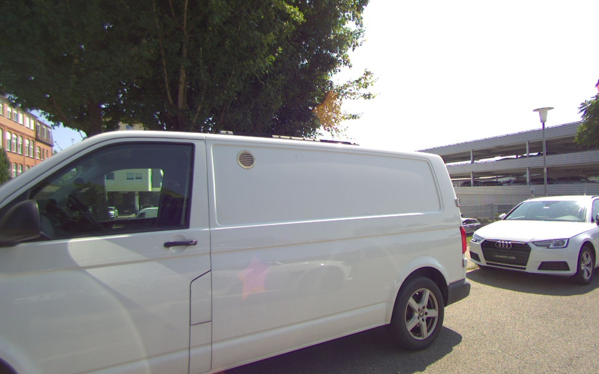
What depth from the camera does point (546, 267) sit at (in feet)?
17.1

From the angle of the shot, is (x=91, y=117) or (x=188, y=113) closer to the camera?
(x=91, y=117)

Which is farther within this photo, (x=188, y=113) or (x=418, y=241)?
(x=188, y=113)

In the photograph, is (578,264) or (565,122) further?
(565,122)

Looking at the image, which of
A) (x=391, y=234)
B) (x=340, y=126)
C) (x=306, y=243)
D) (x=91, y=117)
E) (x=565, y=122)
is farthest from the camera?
(x=565, y=122)

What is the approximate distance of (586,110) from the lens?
93.5 feet

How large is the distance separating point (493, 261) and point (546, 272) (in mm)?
767

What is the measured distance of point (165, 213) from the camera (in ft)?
11.9

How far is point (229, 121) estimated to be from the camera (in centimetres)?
646

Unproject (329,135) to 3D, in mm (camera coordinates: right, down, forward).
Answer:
(738, -1205, 7930)

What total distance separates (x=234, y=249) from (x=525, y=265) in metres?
5.23

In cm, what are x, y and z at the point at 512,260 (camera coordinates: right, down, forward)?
(362, 120, 548)

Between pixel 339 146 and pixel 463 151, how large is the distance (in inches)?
1906

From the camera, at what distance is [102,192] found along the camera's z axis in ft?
7.05

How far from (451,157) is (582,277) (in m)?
55.0

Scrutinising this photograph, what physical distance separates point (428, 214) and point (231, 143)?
171 inches

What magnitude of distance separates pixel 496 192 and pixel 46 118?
47.3m

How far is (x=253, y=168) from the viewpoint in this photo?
2.61 meters

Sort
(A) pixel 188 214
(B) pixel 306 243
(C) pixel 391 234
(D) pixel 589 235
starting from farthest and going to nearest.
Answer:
(D) pixel 589 235 → (C) pixel 391 234 → (B) pixel 306 243 → (A) pixel 188 214

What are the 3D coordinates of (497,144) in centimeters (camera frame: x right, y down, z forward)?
(2596, -534, 4239)

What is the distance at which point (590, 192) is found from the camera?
32563 millimetres

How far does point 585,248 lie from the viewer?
552 centimetres

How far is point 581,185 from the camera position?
33.2 meters
